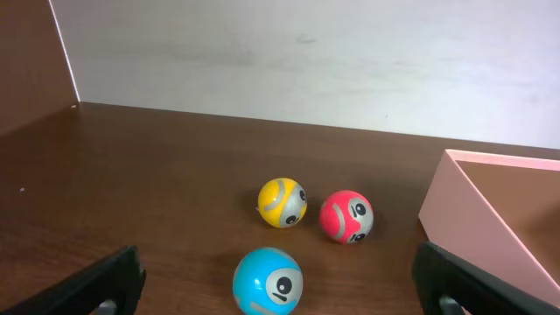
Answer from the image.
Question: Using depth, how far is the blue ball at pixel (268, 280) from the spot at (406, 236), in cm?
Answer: 20.9

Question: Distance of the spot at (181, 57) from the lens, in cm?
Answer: 61.5

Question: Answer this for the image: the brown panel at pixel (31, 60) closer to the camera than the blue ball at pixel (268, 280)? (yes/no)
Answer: no

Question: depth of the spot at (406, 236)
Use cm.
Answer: 34.9

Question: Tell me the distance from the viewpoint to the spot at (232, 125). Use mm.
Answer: 616

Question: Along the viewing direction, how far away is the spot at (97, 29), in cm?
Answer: 61.1

